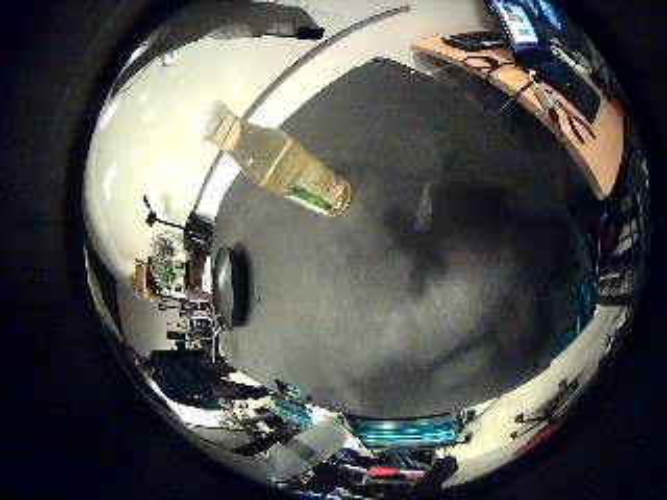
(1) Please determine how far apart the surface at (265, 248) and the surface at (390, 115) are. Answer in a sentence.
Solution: As the crow flies, the surface at (265, 248) to the surface at (390, 115) is 40.8 cm.
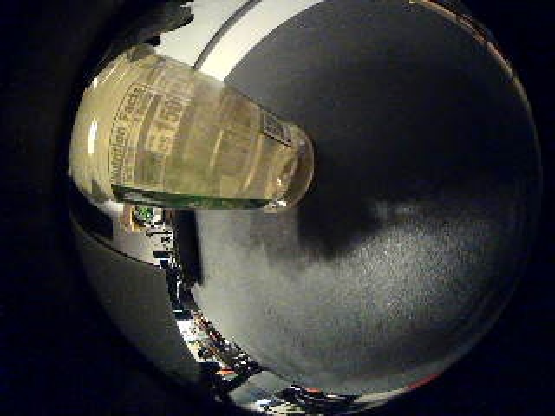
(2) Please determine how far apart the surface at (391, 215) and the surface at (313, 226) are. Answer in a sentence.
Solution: As the crow flies, the surface at (391, 215) to the surface at (313, 226) is 5.2 cm.
